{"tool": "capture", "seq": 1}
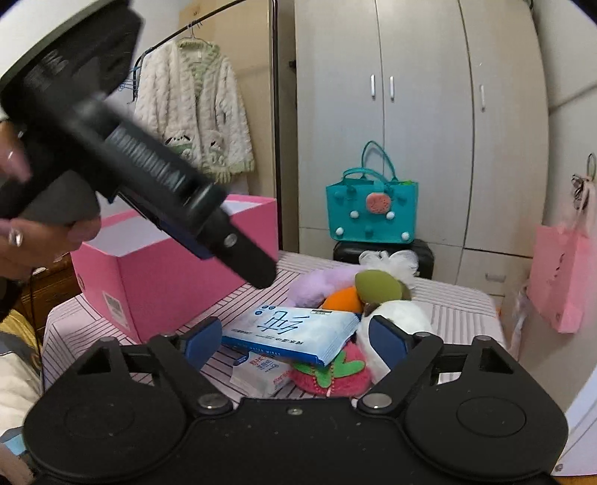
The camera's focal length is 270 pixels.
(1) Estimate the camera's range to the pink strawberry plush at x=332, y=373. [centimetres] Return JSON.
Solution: {"value_cm": 21.0}
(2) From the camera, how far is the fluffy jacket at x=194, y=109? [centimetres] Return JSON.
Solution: {"value_cm": 97.1}
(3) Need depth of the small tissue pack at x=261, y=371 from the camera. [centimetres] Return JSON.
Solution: {"value_cm": 22.0}
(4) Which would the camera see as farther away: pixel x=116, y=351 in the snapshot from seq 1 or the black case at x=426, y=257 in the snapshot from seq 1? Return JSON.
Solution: {"value": "black case at x=426, y=257 in the snapshot from seq 1"}
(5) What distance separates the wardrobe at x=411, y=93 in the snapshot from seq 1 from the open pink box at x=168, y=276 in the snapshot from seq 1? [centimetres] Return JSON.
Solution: {"value_cm": 102.2}
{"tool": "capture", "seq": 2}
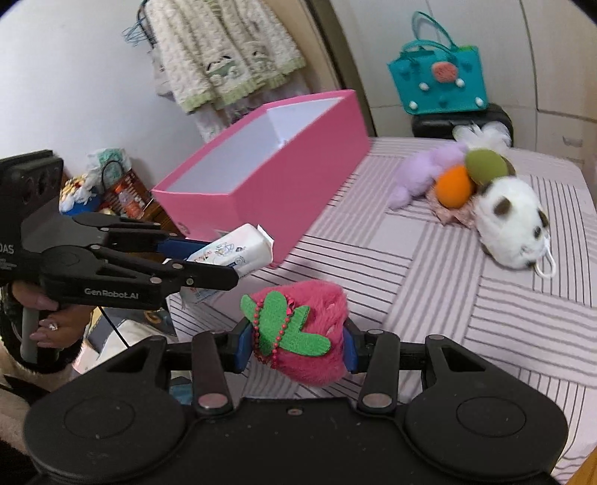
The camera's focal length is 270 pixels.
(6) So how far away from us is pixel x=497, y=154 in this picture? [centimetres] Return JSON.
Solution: {"value_cm": 20.7}
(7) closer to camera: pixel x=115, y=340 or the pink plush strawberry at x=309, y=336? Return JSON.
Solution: {"value": "pink plush strawberry at x=309, y=336"}
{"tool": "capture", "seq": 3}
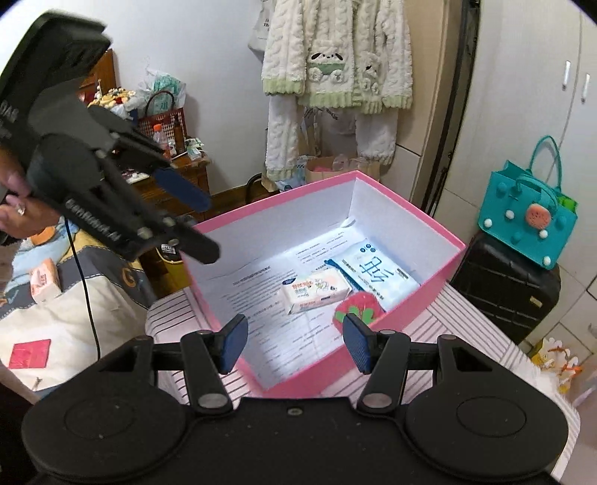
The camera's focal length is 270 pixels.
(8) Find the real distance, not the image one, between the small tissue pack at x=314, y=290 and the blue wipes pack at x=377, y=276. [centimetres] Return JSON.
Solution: {"value_cm": 10.0}
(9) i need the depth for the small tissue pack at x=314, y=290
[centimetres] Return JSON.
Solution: {"value_cm": 35.4}
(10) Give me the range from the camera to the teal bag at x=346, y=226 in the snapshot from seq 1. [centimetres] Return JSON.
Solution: {"value_cm": 94.9}
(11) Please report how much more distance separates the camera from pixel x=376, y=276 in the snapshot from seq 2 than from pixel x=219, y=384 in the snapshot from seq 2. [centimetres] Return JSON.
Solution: {"value_cm": 19.9}
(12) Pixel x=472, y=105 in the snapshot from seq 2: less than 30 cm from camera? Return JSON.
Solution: {"value": false}
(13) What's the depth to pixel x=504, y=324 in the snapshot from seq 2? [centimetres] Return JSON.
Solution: {"value_cm": 17.5}
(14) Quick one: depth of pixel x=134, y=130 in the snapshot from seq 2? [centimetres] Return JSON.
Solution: {"value_cm": 122.1}
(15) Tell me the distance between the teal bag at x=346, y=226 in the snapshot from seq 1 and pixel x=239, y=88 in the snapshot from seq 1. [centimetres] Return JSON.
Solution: {"value_cm": 90.4}
